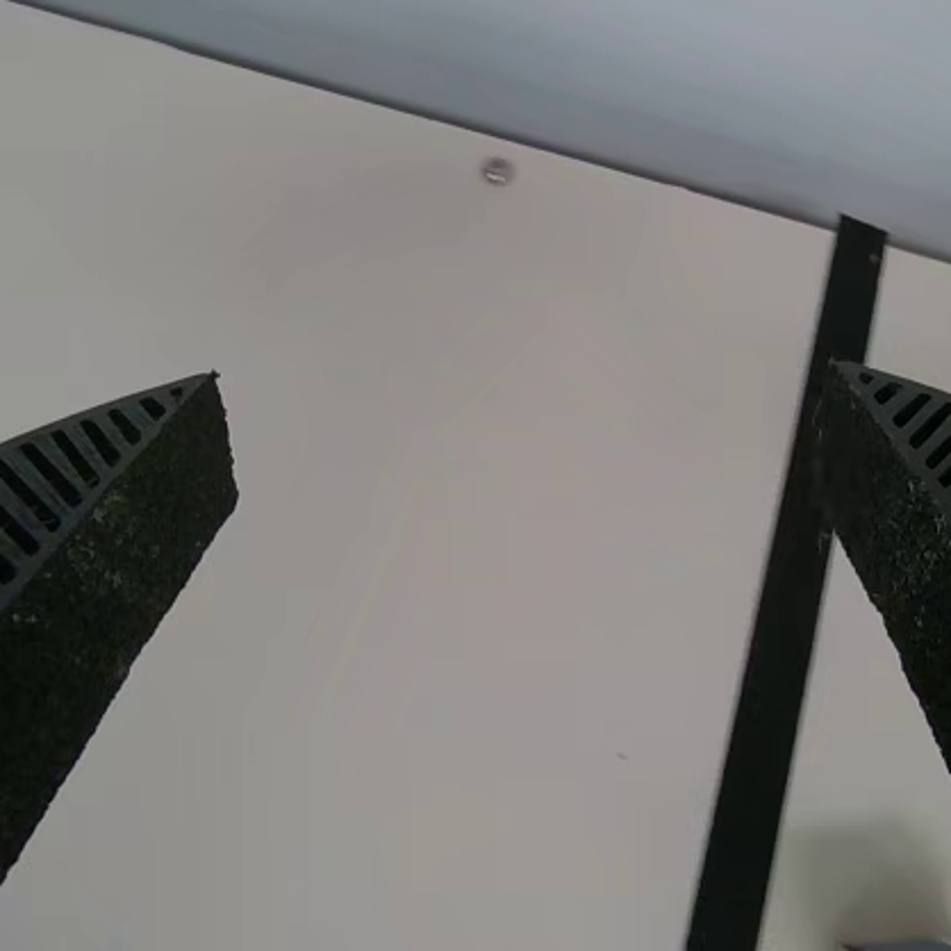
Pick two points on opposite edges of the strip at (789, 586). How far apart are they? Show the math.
Physical size ≈ 2.3 cm
Endpoints: (764, 582), (822, 593)
Size in the image = √((822 - 764)² + (593 - 582)²) = 59 px
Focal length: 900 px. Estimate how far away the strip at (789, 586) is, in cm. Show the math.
Distance from the camera = focal length × physical size / size in the image = 900 × 2.3 / 59 = 35.1 cm
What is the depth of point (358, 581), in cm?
33.9
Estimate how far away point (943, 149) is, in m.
0.408
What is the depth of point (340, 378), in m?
0.369
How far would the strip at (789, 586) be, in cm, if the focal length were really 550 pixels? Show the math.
Distance from the camera = focal length × physical size / size in the image = 550 × 2.3 / 59 = 21.4 cm
